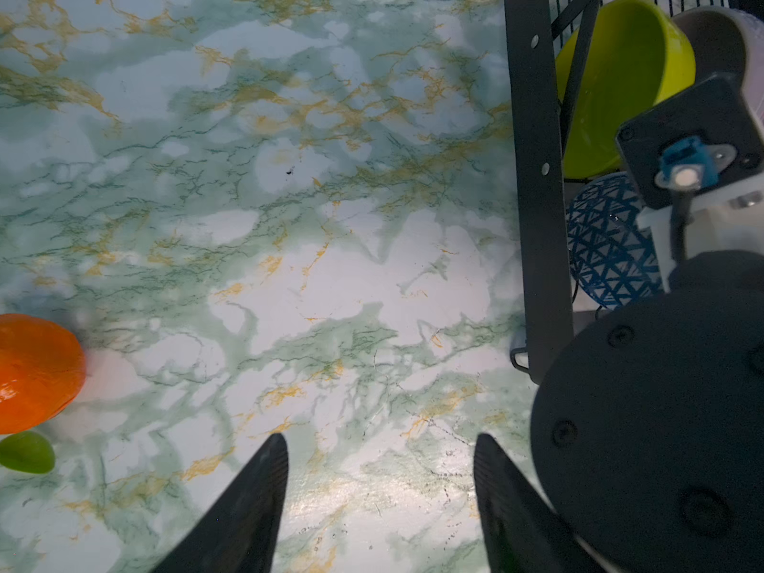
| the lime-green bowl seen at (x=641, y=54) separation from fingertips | 11.5 inches |
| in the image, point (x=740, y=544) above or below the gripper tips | below |
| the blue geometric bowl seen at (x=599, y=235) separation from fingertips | 9.5 inches |
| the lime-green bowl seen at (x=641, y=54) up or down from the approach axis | up |
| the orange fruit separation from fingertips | 8.2 inches |
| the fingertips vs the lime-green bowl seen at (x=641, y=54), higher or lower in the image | lower |
